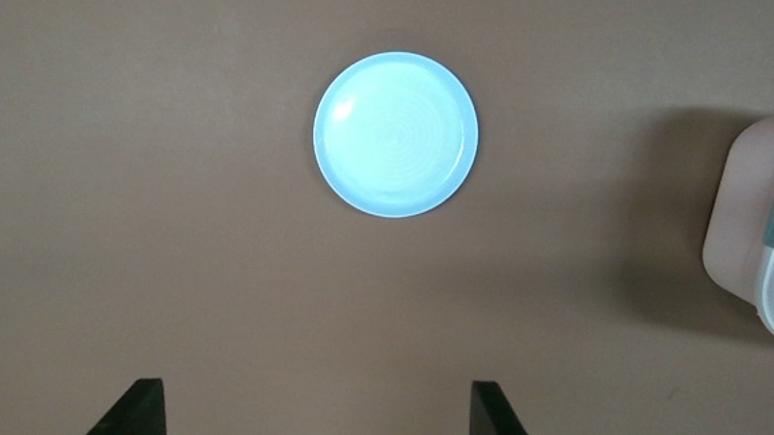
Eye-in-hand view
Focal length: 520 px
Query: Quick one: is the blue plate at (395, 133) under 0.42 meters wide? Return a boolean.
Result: True
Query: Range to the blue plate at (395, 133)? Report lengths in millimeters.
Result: Approximately 599 millimeters
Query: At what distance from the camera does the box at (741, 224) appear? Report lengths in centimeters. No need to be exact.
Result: Approximately 52 centimeters
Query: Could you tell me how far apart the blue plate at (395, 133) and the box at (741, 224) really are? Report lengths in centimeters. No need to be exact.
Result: Approximately 37 centimeters
